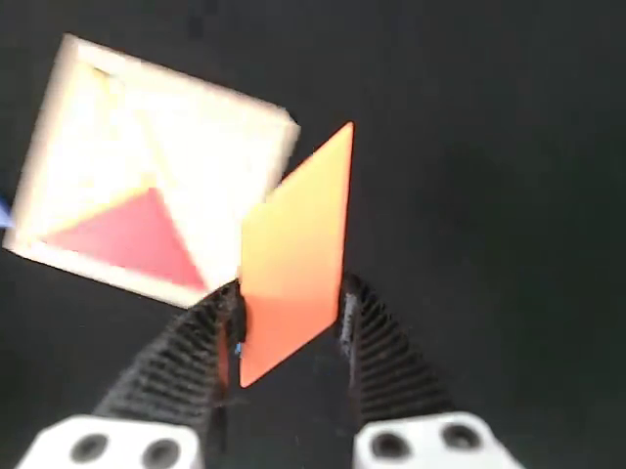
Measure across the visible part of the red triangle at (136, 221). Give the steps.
Physical span ≈ 4.5 cm
Edges: (123, 267), (145, 191)
Span in pixels = sqrt((145 - 123)^2 + (267 - 191)^2) = 79 px
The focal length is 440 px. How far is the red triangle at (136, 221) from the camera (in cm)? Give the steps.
Depth = focal length * physical span / span in pixels = 440 * 4.5 / 79 = 25.1 cm
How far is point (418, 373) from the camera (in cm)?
9.1
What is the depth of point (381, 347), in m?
0.099
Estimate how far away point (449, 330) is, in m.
0.281
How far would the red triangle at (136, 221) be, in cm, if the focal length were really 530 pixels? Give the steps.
Depth = focal length * physical span / span in pixels = 530 * 4.5 / 79 = 30.2 cm
